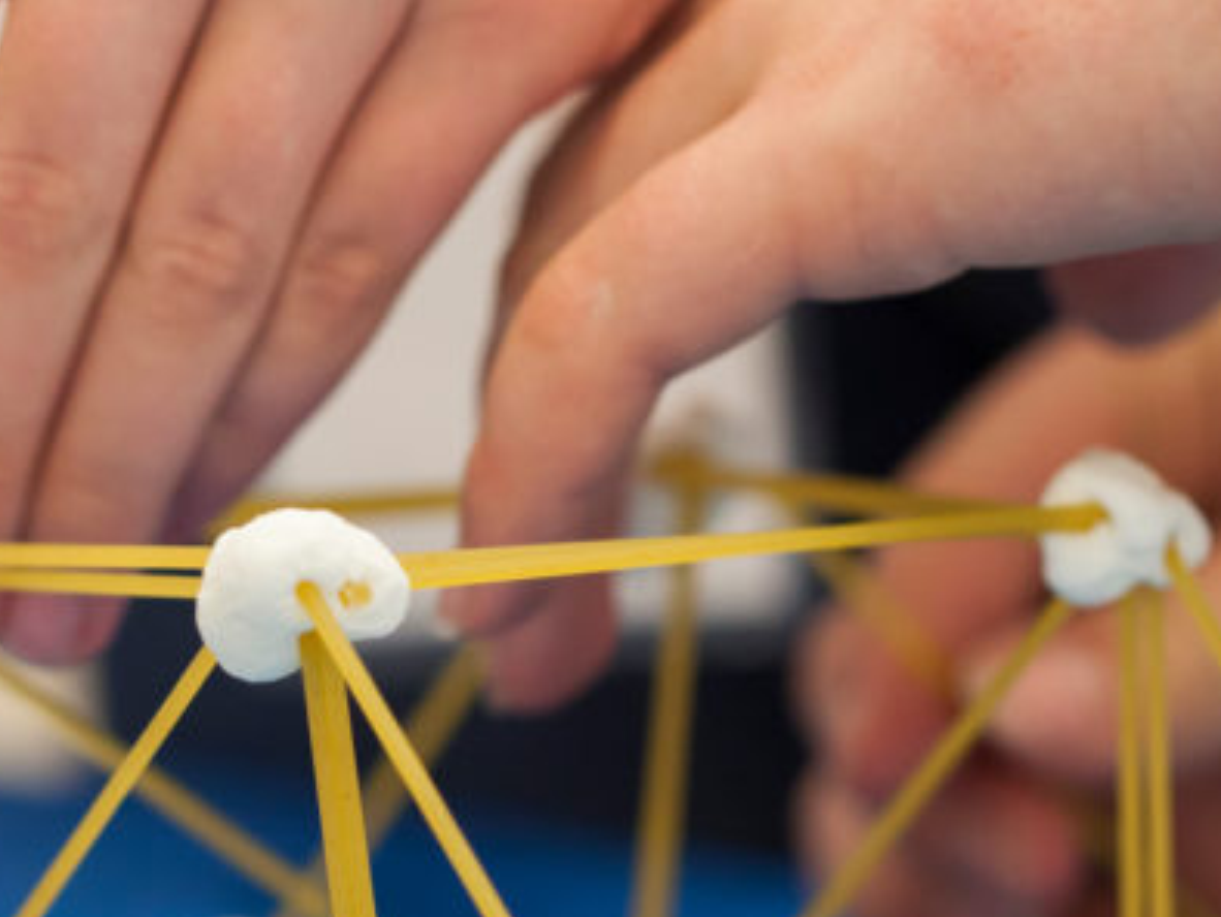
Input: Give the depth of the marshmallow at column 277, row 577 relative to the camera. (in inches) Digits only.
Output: 12.0
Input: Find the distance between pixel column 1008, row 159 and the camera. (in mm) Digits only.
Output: 319
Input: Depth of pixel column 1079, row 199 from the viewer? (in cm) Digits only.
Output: 32.0
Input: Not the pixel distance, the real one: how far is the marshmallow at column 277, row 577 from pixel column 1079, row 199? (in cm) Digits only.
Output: 7.3
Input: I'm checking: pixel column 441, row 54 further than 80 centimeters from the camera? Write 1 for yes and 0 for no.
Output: 0
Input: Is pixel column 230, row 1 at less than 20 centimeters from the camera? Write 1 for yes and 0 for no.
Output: 0
